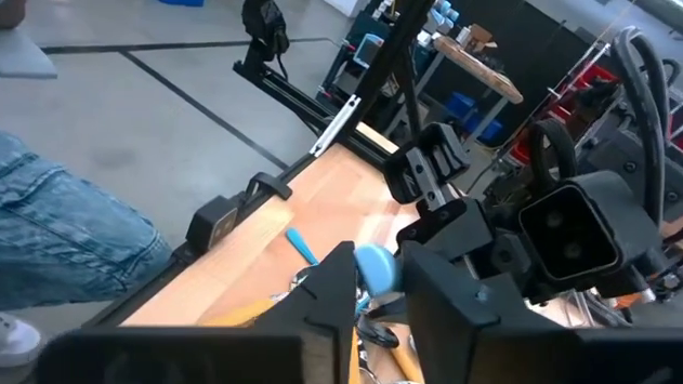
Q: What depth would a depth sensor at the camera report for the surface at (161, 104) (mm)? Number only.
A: 1937
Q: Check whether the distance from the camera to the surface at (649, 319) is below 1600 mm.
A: no
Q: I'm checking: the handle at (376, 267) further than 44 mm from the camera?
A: yes
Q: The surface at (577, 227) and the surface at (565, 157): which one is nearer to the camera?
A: surface at (577, 227)
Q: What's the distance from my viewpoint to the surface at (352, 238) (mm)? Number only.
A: 533
